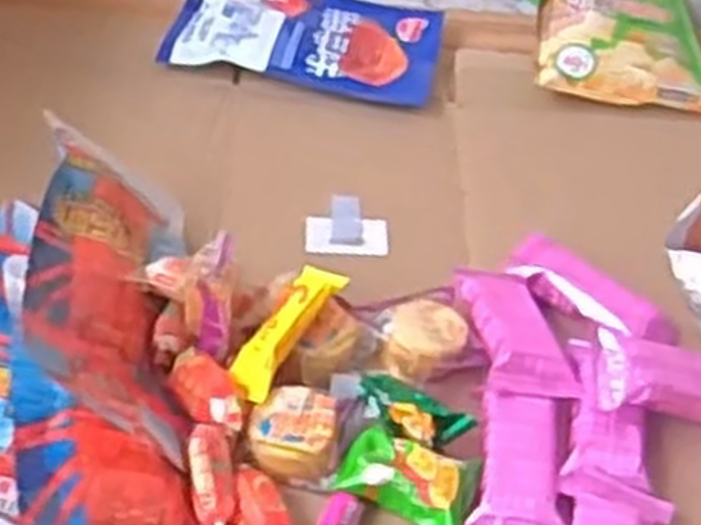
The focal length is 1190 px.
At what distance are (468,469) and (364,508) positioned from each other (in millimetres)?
50

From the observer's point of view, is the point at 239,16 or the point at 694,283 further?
the point at 239,16

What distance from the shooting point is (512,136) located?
2.490 feet

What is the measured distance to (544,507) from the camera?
521 millimetres

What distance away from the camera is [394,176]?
718 mm

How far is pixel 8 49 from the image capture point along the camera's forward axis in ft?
2.537

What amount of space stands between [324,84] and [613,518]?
0.369 meters

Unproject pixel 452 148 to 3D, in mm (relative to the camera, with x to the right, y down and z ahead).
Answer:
(65, -72, 743)

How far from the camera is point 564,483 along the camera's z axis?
534mm

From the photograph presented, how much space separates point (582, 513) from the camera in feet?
1.700

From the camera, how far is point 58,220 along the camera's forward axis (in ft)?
1.858

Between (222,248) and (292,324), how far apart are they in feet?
0.167

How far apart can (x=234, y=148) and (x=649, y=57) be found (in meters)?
0.291

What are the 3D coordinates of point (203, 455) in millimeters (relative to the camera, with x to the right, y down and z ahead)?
(-63, 83, 523)

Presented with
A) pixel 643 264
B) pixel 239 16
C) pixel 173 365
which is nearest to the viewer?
pixel 173 365

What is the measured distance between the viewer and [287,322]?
0.568 metres

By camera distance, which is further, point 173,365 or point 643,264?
point 643,264

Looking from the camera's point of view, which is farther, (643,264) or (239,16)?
(239,16)

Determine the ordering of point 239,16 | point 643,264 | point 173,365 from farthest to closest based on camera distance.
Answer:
point 239,16, point 643,264, point 173,365

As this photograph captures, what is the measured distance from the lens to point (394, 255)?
26.02 inches

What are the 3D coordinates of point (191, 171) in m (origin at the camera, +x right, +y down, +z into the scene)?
(-0.093, -0.054, 0.704)

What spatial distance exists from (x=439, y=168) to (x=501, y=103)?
3.45 inches

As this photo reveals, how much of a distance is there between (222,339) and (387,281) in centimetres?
11.3
